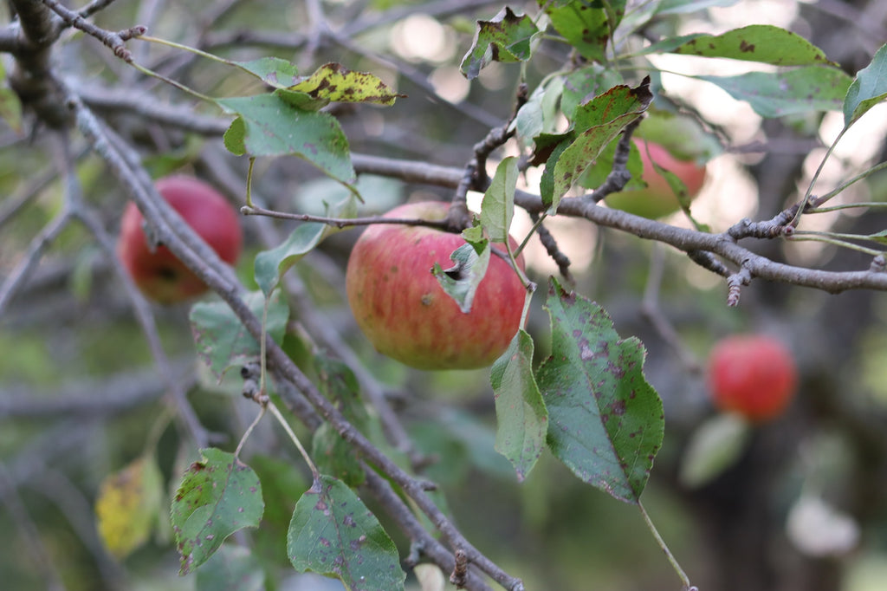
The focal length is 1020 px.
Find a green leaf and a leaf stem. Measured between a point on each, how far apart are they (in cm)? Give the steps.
Green leaf: at (598, 399), depth ≈ 34.3 cm
Leaf stem: at (186, 48), depth ≈ 35.8 cm
Gap in the image plane ≈ 18.7 cm
Depth gap = 35.8 - 34.3 = 1.5 cm
Straight-line distance = √(gap in the image plane² + depth gap²) = √(18.7² + 1.5²) = 18.8 cm
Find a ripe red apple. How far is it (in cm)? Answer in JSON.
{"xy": [423, 301], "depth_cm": 39.1}
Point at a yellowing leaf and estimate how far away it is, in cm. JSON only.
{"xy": [346, 86], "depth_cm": 34.8}
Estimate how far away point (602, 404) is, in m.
0.34
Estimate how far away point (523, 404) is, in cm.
32.4
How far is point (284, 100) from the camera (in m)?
0.35
